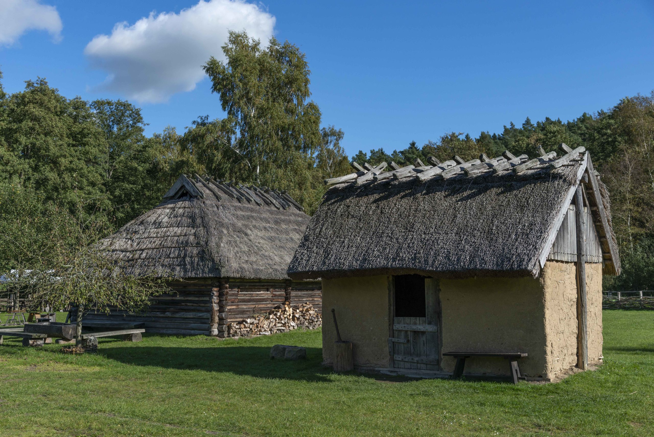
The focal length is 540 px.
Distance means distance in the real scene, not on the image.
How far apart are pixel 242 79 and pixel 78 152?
46.7 feet

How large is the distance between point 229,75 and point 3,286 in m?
17.6

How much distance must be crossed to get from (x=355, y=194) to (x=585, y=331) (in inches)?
226

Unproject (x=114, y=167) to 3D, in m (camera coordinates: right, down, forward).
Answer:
(-16.13, -3.88, 41.16)

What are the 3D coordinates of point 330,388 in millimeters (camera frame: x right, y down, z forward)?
(71, 3038, 9680)

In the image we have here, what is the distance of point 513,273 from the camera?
9.25 metres

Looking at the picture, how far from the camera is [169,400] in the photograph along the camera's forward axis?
8.73 m

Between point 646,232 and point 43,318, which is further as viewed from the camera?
point 646,232

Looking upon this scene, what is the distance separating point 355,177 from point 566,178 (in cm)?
503

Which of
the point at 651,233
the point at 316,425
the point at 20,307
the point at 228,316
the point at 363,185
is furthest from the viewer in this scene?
the point at 651,233

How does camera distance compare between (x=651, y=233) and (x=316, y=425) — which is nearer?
(x=316, y=425)

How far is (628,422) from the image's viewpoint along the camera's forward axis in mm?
7254

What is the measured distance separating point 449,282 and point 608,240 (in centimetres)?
475

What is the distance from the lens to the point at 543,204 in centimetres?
1007

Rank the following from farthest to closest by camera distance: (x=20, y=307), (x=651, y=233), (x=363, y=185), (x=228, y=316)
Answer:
(x=651, y=233) → (x=20, y=307) → (x=228, y=316) → (x=363, y=185)

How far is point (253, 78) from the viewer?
2939cm

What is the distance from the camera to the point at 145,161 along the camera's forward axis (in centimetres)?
4075

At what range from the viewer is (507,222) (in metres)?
10.2

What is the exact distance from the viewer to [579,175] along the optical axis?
10695mm

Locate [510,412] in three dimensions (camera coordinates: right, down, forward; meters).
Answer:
(2.64, 2.79, 7.78)

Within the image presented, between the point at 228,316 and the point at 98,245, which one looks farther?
the point at 228,316

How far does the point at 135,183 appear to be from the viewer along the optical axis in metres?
39.5

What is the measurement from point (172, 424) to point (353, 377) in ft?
14.1
